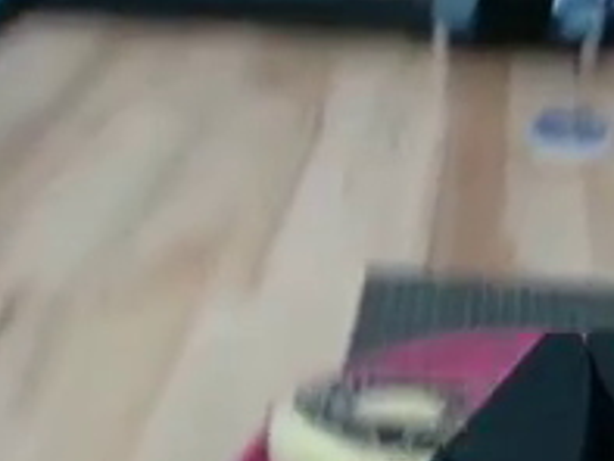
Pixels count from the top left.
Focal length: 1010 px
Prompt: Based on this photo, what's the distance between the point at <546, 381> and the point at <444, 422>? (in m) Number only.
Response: 0.229

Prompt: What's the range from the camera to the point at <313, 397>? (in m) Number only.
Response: 0.332

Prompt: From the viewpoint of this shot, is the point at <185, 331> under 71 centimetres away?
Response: Yes

